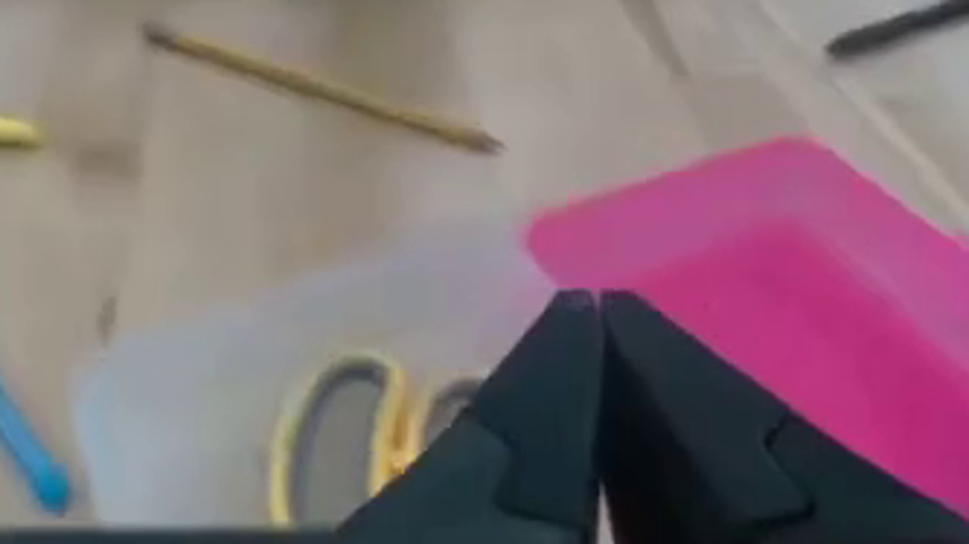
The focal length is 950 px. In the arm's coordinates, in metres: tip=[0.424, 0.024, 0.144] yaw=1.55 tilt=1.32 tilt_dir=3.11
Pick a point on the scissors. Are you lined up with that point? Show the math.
Scissors: at (408, 402)
Where the gripper would land if lowered vertically: below the picture
Error right in the picture ≈ -0.037 m
Error up in the picture ≈ 0.113 m
Picture right, in the arm's axes = (cos(yaw), sin(yaw)) = (cos(1.55), sin(1.55)) = (0.021, 1.000)
Picture up, in the arm's axes = (-sin(yaw), cos(yaw)) = (-1.000, 0.021)
Move = error right * picture right + error up * picture up = -0.037 * (0.021, 1.000) + 0.113 * (-1.000, 0.021) = (-0.114, -0.035) m
New position = tip + move = (0.424, 0.024) + (-0.114, -0.035) = (0.310, -0.011) m
Distance to move = sqrt((-0.114)^2 + (-0.035)^2) = 0.119 m
Lined up (within 0.02 m)? 0.119 >= 0.02, so no
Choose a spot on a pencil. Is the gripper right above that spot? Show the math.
Pencil: at (458, 135)
Where the gripper would land if lowered vertically: below the picture
Error right in the picture ≈ -0.030 m
Error up in the picture ≈ 0.262 m
Picture right, in the arm's axes = (cos(yaw), sin(yaw)) = (cos(1.55), sin(1.55)) = (0.021, 1.000)
Picture up, in the arm's axes = (-sin(yaw), cos(yaw)) = (-1.000, 0.021)
Move = error right * picture right + error up * picture up = -0.030 * (0.021, 1.000) + 0.262 * (-1.000, 0.021) = (-0.263, -0.024) m
New position = tip + move = (0.424, 0.024) + (-0.263, -0.024) = (0.161, 0.000) m
Distance to move = sqrt((-0.263)^2 + (-0.024)^2) = 0.264 m
Lined up (within 0.02 m)? 0.264 >= 0.02, so no
